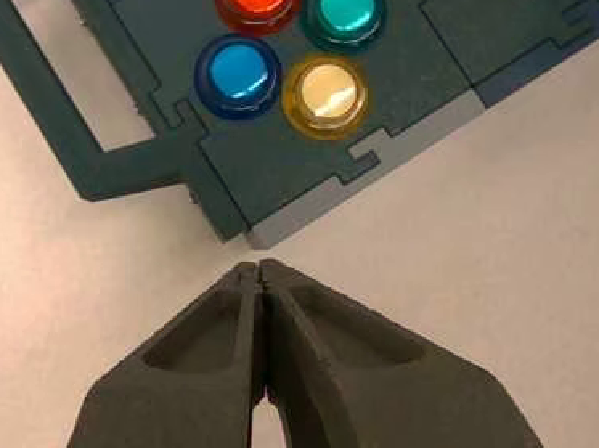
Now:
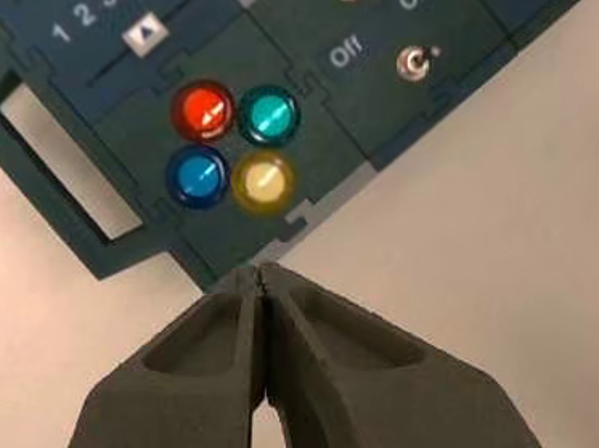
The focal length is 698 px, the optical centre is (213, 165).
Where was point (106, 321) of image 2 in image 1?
[93, 298]
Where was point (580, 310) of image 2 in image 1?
out of view
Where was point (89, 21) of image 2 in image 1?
out of view
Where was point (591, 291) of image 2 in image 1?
out of view
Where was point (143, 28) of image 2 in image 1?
out of view
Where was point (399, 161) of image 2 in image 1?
[498, 147]
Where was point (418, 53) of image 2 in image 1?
out of view
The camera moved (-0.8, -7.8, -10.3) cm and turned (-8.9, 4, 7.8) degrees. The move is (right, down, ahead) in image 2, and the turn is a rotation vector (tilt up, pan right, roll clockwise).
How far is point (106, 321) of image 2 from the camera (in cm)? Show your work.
In image 1: (93, 298)
Lens distortion: small
With the camera's turn undone = (93, 298) rotated by (8.9, -4, -7.8) degrees = (57, 208)
Parallax in y = 208 − 321 = -113 px
Pixels from centre = 208 − 165 = 43 px
Depth = (focal length × move down − pixels from centre × move ahead) ÷ parallax = (698 × (-7.8) − 43 × (-10.3)) ÷ (-113) = (-5444.4 − (-442.9)) ÷ (-113) = -5001.5 ÷ (-113) = 44.3 cm
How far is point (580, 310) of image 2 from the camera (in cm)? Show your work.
In image 1: out of view, so can't triangulate
Estimated depth ≈ 46.4 cm
